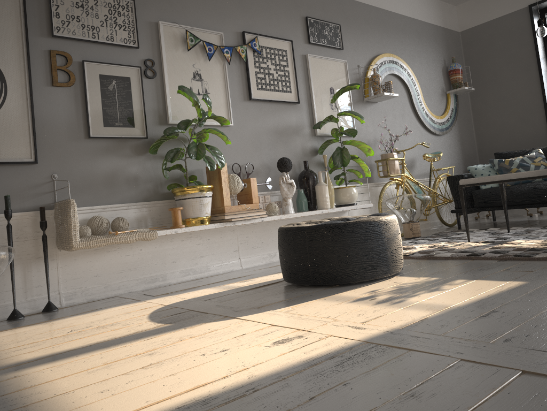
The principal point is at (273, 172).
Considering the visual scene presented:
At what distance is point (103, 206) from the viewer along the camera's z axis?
10.3 ft

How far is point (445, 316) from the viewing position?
1.70 metres

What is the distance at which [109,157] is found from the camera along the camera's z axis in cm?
322

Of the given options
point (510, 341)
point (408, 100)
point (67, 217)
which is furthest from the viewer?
point (408, 100)

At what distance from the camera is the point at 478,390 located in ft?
3.47

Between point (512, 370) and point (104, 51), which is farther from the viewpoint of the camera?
point (104, 51)

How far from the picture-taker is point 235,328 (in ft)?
6.13

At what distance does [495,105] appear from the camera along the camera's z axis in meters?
6.36

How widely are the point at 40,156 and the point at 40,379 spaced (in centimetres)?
178

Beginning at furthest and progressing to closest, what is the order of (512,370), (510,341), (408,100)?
1. (408,100)
2. (510,341)
3. (512,370)

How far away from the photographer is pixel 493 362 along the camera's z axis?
1.21 metres

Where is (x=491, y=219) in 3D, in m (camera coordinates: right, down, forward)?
(2.73, 0.58, 5.91)

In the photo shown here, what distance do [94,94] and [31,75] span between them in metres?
0.39

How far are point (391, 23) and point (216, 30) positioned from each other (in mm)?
2604

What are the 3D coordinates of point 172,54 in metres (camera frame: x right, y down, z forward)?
(-0.78, -0.91, 3.62)

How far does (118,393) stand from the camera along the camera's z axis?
4.23ft

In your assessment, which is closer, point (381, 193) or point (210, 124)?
point (210, 124)

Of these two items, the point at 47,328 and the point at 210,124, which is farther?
the point at 210,124

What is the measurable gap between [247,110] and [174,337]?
251 centimetres

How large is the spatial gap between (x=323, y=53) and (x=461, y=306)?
3434mm

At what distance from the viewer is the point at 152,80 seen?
11.5 ft

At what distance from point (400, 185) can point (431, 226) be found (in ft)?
3.02

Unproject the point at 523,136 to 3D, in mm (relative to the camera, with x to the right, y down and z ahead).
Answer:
(3230, -476, 6099)
